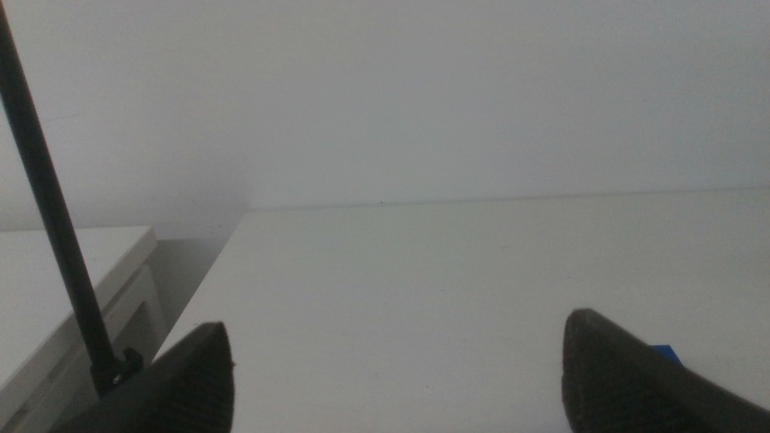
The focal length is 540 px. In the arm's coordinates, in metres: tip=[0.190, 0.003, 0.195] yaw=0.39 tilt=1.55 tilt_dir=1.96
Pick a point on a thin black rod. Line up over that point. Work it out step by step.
Thin black rod: pixel (17, 98)
Going straight down, the gripper lands: below the picture
Error right in the picture ≈ -0.260 m
Error up in the picture ≈ 0.292 m
Picture right, in the arm's axes = (cos(yaw), sin(yaw)) = (cos(0.39), sin(0.39)) = (0.925, 0.380)
Picture up, in the arm's axes = (-sin(yaw), cos(yaw)) = (-0.380, 0.925)
Move = error right * picture right + error up * picture up = -0.260 * (0.925, 0.380) + 0.292 * (-0.380, 0.925) = (-0.351, 0.171) m
Goal = tip + move = (0.190, 0.003) + (-0.351, 0.171) = (-0.161, 0.174) m
Distance to move = sqrt((-0.351)^2 + 0.171^2) = 0.390 m
Lined up already (within 0.02 m)? 0.390 >= 0.02, so no
